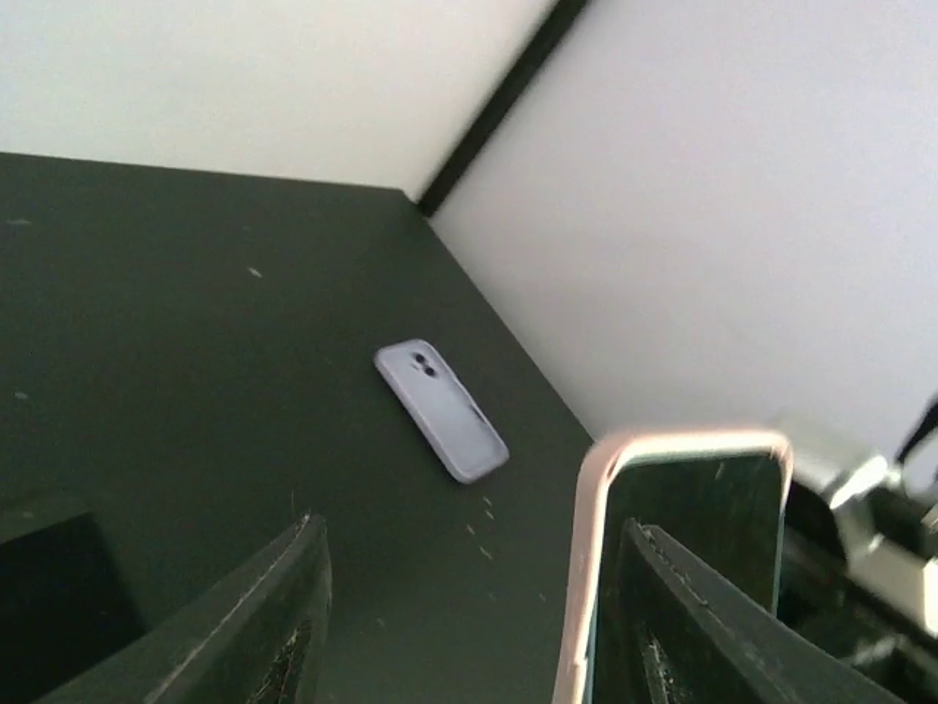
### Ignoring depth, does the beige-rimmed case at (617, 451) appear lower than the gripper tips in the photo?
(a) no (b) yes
a

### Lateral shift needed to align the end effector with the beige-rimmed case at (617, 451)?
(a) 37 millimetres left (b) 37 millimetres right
b

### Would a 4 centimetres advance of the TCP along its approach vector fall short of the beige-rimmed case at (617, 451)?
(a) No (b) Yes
b

